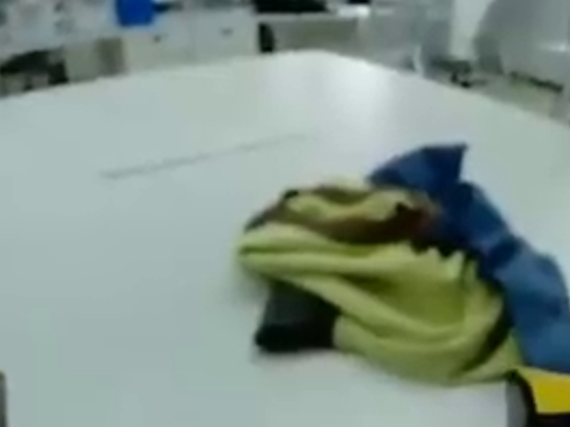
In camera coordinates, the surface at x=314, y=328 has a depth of 0.279 m.
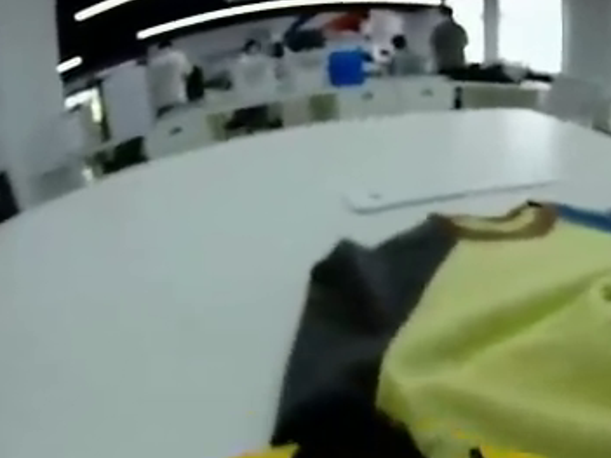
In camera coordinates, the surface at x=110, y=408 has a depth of 0.186 m.
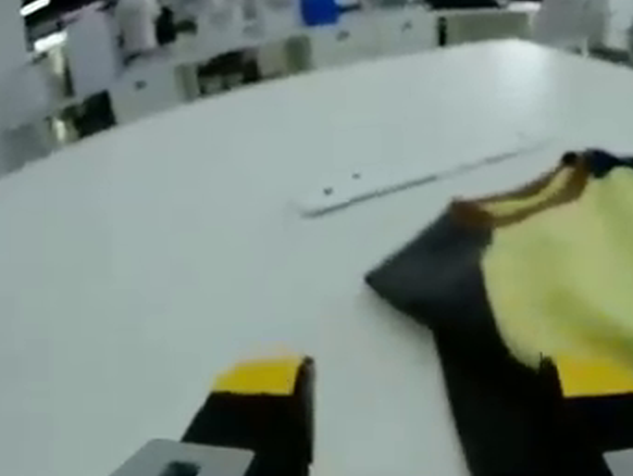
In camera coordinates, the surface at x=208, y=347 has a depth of 0.232 m.
